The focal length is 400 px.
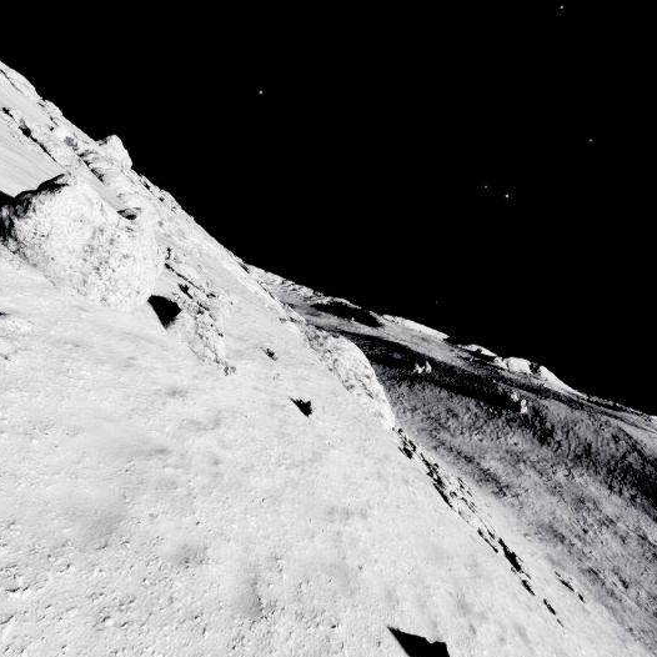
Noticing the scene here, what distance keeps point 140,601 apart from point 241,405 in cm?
619

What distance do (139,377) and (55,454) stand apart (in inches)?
119

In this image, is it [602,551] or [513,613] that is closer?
[513,613]

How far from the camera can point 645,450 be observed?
74.6 m

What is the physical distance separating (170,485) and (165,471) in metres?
0.29

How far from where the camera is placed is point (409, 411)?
68068mm

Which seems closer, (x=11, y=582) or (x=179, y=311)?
(x=11, y=582)

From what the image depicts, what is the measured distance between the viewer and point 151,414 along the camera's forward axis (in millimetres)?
7871

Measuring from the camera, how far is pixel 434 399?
77696 millimetres

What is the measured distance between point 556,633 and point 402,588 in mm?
9269

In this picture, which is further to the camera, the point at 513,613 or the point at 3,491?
the point at 513,613

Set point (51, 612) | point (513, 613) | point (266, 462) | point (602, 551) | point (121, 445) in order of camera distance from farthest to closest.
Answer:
point (602, 551)
point (513, 613)
point (266, 462)
point (121, 445)
point (51, 612)

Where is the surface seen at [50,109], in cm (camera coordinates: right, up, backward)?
(-1818, 1437, -2704)

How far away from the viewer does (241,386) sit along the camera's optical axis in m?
11.8

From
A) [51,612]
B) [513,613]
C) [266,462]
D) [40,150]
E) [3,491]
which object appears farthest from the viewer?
[40,150]

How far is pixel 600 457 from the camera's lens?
229ft

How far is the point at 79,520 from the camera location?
5.06 m

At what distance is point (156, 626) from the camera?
454 centimetres

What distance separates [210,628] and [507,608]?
10086 mm

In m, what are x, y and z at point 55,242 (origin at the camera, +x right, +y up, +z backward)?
(-6.10, 1.91, -9.26)

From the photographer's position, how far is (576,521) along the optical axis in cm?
4509

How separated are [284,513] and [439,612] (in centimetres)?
398

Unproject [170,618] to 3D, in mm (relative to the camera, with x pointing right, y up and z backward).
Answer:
(-1807, -3348, -4707)
